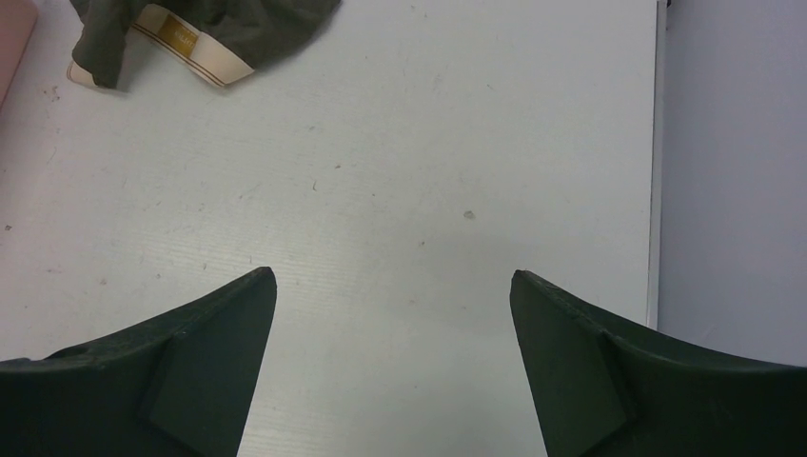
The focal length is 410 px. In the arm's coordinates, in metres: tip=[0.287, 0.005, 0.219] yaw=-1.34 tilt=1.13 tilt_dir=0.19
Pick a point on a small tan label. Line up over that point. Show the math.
Small tan label: at (175, 33)
Going straight down, the gripper lands at: (373, 313)
Offset right in the image ≈ -0.195 m
Offset up in the image ≈ 0.262 m
Image right, in the arm's axes = (cos(yaw), sin(yaw)) = (cos(-1.34), sin(-1.34)) = (0.229, -0.973)
Image up, in the arm's axes = (-sin(yaw), cos(yaw)) = (0.973, 0.229)
Move = offset right × image right + offset up × image up = -0.195 × (0.229, -0.973) + 0.262 × (0.973, 0.229) = (0.210, 0.250) m
New position = tip + move = (0.287, 0.005) + (0.210, 0.250) = (0.497, 0.255) m
Length of the move = √(0.210² + 0.250²) = 0.326 m
Already lined up (within 0.02 m)? 0.326 ≥ 0.02, so no
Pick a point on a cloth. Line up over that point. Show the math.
Cloth: at (226, 35)
Going straight down, the gripper lands at: (373, 313)
Offset right in the image ≈ -0.139 m
Offset up in the image ≈ 0.244 m
Image right, in the arm's axes = (cos(yaw), sin(yaw)) = (cos(-1.34), sin(-1.34)) = (0.229, -0.973)
Image up, in the arm's axes = (-sin(yaw), cos(yaw)) = (0.973, 0.229)
Move = offset right × image right + offset up × image up = -0.139 × (0.229, -0.973) + 0.244 × (0.973, 0.229) = (0.206, 0.191) m
New position = tip + move = (0.287, 0.005) + (0.206, 0.191) = (0.493, 0.196) m
Length of the move = √(0.206² + 0.191²) = 0.281 m
Already lined up (within 0.02 m)? 0.281 ≥ 0.02, so no
